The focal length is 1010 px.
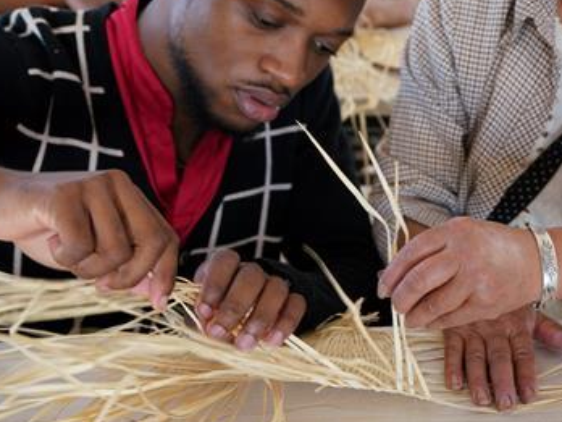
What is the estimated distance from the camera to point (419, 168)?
143 cm

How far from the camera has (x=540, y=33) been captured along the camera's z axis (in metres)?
1.36

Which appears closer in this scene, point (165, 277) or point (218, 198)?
point (165, 277)

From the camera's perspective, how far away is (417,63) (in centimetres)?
147

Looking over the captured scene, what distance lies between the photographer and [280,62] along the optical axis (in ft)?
3.93

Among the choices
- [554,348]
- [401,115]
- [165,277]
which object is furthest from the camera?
[401,115]

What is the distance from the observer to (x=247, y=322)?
1.07 metres

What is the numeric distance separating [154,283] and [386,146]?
0.60 metres

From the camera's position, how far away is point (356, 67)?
7.12ft

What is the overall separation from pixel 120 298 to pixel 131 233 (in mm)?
117

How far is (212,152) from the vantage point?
1.36 meters

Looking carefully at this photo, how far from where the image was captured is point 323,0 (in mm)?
1177

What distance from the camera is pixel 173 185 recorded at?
134 centimetres

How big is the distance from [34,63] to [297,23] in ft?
1.13

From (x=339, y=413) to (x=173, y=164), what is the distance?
1.40 feet

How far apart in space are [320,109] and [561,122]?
35cm

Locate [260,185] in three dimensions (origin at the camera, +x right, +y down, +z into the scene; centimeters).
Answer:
(-3, -4, 139)

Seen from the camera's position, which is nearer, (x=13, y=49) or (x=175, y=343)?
(x=175, y=343)

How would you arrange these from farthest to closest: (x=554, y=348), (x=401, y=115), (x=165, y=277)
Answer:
(x=401, y=115), (x=554, y=348), (x=165, y=277)

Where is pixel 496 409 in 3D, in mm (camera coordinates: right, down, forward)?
(233, 215, 1080)

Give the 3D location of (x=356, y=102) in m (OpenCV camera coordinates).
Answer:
(0.16, -0.23, 2.11)

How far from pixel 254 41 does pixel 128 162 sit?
240 millimetres
